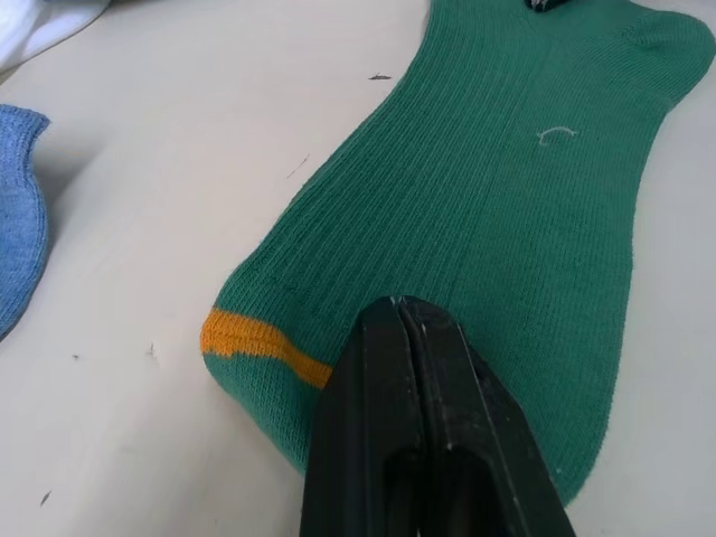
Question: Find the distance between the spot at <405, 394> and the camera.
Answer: 6.2 centimetres

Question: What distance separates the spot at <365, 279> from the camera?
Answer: 10.1 centimetres

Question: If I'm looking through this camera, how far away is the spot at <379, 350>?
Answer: 7.1 centimetres

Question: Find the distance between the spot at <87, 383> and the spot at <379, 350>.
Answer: 6.9 centimetres

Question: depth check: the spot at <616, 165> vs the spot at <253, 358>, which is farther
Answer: the spot at <616, 165>

